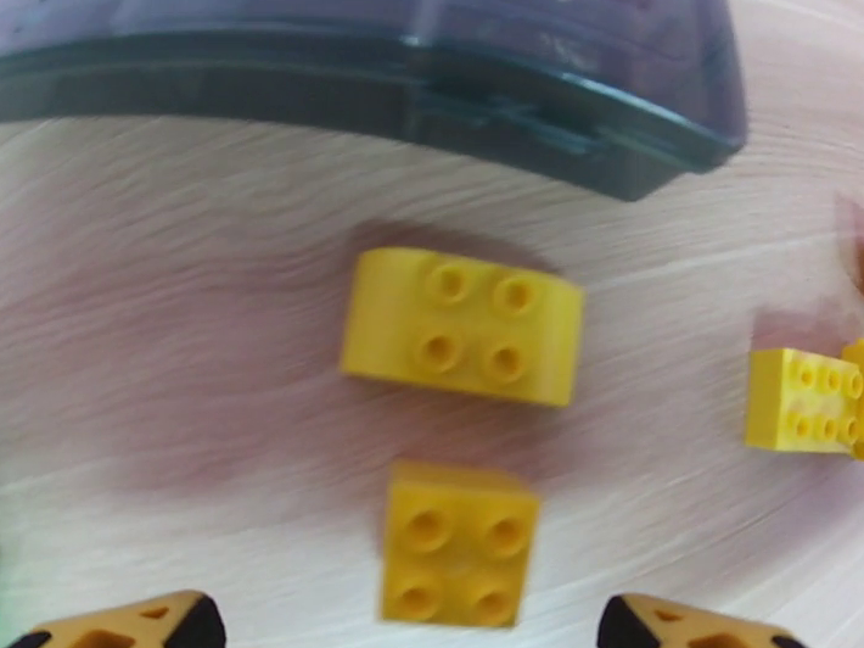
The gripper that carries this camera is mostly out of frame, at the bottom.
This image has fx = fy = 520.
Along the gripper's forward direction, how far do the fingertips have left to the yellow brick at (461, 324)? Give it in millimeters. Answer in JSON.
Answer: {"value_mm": 55}
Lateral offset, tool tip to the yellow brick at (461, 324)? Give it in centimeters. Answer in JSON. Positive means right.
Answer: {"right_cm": 1.1}
